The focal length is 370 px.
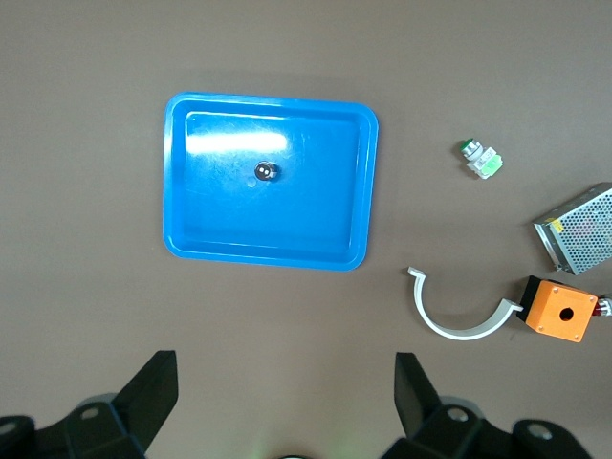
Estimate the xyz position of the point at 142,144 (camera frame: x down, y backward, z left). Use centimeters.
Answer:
(-14.8, -61.4, 27.8)

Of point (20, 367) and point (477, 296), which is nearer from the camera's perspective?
point (477, 296)

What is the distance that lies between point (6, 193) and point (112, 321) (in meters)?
0.285

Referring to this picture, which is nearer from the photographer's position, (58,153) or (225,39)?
(225,39)

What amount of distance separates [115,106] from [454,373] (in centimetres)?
74.2

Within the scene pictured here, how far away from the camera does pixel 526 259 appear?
62.5cm

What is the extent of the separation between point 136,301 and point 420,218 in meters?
0.517

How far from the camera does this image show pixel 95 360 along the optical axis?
2.232ft

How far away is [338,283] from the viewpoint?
0.641 meters

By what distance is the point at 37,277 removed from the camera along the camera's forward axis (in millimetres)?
658

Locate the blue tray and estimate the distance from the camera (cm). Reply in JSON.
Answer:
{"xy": [183, 191], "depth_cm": 61.9}

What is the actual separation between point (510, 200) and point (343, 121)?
304mm

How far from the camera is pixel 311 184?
61.5cm

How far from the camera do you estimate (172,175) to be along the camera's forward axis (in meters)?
0.593

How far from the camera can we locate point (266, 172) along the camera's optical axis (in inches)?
22.60

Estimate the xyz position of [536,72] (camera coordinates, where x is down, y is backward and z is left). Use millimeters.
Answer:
(-253, -576, -357)

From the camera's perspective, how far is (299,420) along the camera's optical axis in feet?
2.250
